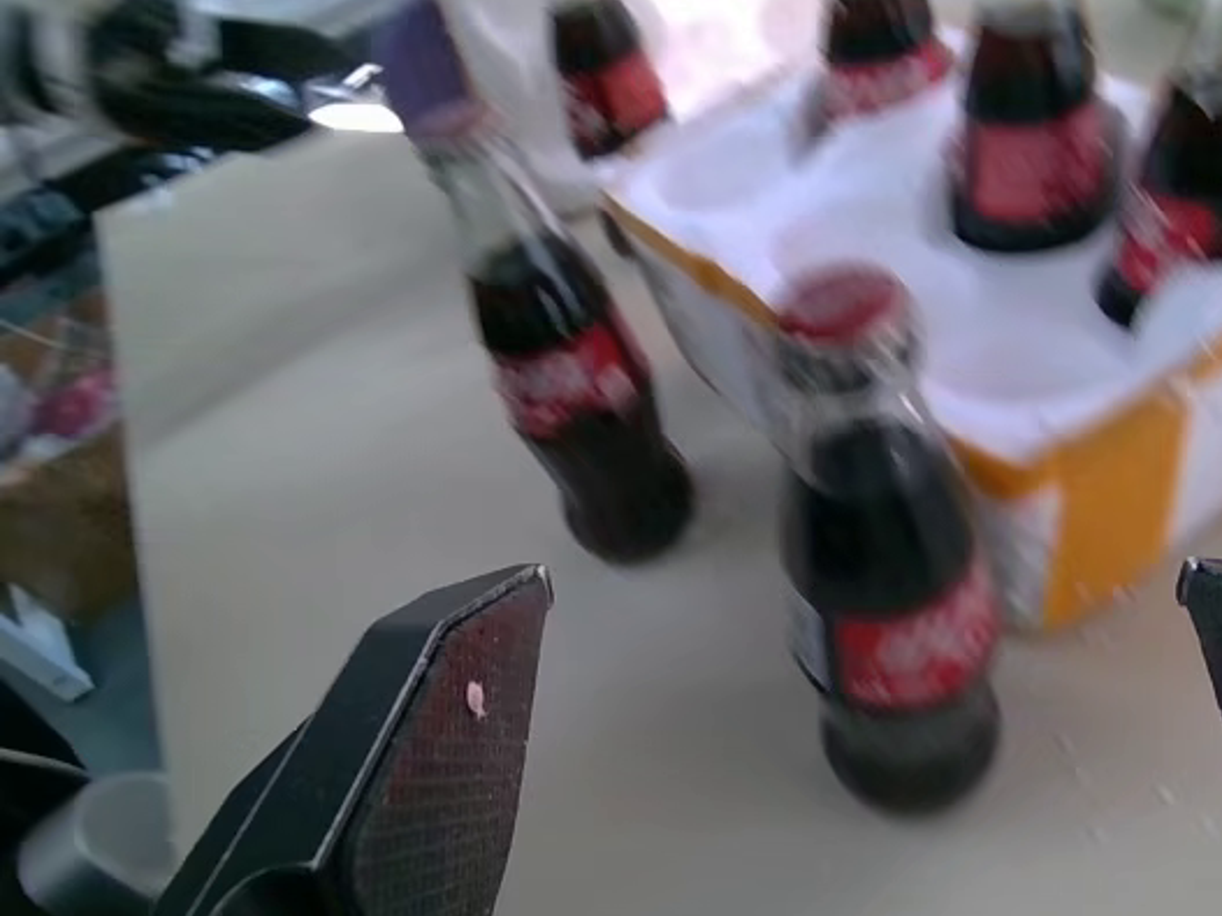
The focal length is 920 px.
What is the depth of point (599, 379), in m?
0.31
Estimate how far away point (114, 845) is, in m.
0.53
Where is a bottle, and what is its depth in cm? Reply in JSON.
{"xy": [893, 627], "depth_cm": 20.6}
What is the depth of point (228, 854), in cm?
5.6
